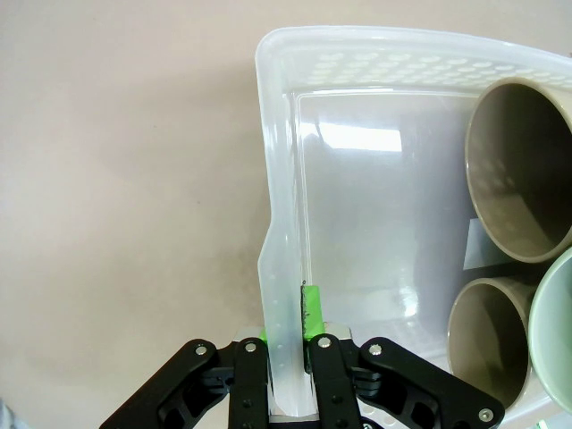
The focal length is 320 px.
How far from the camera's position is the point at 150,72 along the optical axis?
0.549ft

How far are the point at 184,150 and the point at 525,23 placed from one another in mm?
243

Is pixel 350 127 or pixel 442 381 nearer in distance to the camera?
pixel 442 381

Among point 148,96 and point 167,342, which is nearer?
point 148,96

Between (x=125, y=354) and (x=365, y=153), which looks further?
(x=125, y=354)

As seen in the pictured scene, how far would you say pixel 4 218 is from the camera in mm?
199

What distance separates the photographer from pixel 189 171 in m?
0.184

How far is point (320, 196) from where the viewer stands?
176 millimetres

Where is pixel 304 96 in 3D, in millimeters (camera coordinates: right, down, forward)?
(10, -66, 165)

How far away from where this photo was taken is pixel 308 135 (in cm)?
16.7

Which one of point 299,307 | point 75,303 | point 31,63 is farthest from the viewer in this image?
point 75,303

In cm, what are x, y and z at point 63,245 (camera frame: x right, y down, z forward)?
(-16.7, 2.0, 20.3)

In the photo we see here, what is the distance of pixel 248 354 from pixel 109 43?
193mm

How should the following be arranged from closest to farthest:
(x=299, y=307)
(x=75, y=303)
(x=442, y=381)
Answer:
(x=442, y=381) → (x=299, y=307) → (x=75, y=303)

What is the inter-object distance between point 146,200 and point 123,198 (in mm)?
17

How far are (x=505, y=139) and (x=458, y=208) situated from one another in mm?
51

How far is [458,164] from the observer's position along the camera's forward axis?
0.172m

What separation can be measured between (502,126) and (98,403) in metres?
0.407

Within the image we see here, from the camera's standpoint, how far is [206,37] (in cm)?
16.1

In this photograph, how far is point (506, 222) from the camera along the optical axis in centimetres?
15.2

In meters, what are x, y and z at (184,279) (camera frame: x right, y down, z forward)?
(-0.067, 0.040, 0.206)

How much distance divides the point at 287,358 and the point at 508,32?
228 mm

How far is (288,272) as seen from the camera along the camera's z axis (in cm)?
11.2
